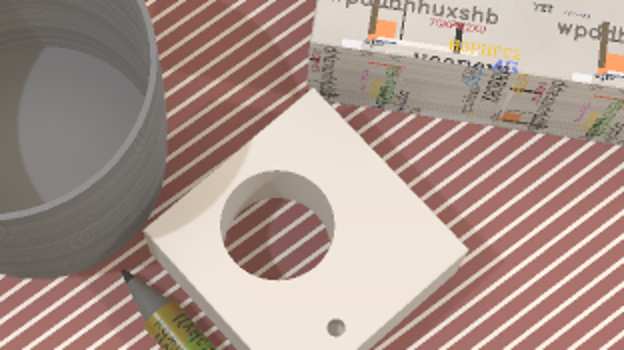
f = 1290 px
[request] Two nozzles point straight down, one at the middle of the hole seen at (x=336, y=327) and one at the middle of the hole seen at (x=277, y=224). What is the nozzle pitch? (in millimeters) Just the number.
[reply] 49
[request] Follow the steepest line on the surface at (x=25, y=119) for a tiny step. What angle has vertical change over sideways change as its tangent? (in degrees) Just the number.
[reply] 0
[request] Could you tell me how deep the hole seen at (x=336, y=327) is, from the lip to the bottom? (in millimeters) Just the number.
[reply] 9
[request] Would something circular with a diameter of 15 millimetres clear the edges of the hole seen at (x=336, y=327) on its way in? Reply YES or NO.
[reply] NO
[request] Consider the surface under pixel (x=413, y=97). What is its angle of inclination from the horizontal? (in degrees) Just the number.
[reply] 90
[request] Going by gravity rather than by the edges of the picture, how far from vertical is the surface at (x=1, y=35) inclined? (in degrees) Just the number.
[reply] 5
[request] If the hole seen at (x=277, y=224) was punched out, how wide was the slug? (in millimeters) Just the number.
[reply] 47
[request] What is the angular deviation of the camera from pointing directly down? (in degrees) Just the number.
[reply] 19
